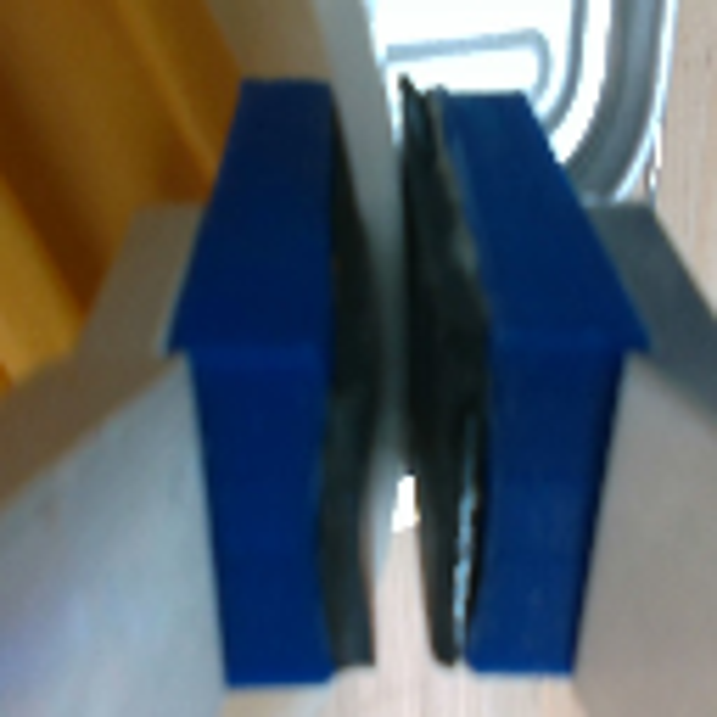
**Question:** Estimate the real-world distance between the spot at (613, 193) and the spot at (579, 70). Reply in plain English.
**Answer:** In the real scene, the spot at (613, 193) and the spot at (579, 70) are separated by 0.044 m, point to point.

**Question:** Which is closest to the camera between the spot at (663, 182) and the spot at (417, 663)? Reply in plain English.
**Answer:** Comparing the spot at (663, 182) and the spot at (417, 663), the smaller distance from the camera belongs to the spot at (663, 182).

**Question:** Compute the depth of the spot at (613, 193) in camera coordinates. Reply in plain English.
**Answer:** The picture puts the spot at (613, 193) at a depth of 0.297 m.

**Question:** Tell me the distance between the camera and the spot at (602, 148). Reply in plain English.
**Answer:** From where the picture was taken, the spot at (602, 148) is about 0.290 m away.

**Question:** Along the viewing direction, how far away is the spot at (518, 81)? Reply in plain English.
**Answer:** The picture puts the spot at (518, 81) at a depth of 0.273 m.

**Question:** What is the distance between the spot at (417, 663) and the spot at (518, 81), measured point to point? Reply in plain English.
**Answer:** The 3D distance between the spot at (417, 663) and the spot at (518, 81) comes to 0.218 m.

**Question:** Say the depth of the spot at (579, 70). Reply in plain English.
**Answer:** The distance from the camera to the spot at (579, 70) is 0.277 m.

**Question:** Is the spot at (652, 30) more distant from the camera than 0.5 m? Write 1 for yes and 0 for no.
**Answer:** 0

